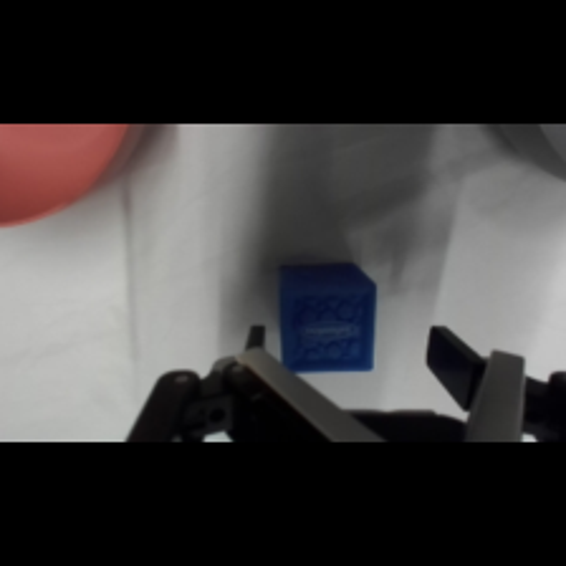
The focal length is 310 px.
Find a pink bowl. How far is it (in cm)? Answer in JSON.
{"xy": [51, 170], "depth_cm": 19.6}
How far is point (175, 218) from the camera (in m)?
0.21
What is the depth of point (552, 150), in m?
0.14
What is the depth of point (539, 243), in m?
0.22
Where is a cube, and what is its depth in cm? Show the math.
Location: (327, 317)
Edge pixels: (281, 318), (375, 318)
Size in pixels = 375 − 281 = 94 px
Actual size ≈ 5.5 cm
Depth = focal length × actual size / size in pixels = 310 × 5.5 / 94 = 18.1 cm
